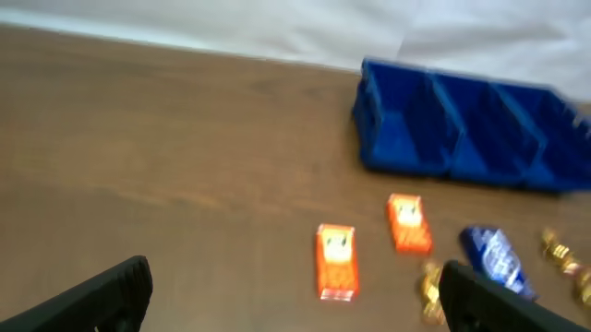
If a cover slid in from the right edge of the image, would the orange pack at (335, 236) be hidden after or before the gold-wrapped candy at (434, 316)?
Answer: after
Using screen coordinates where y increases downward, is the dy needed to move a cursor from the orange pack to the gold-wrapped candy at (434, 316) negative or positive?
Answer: positive
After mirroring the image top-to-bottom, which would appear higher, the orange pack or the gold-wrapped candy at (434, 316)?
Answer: the gold-wrapped candy
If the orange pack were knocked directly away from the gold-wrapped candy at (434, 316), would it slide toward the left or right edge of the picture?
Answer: left
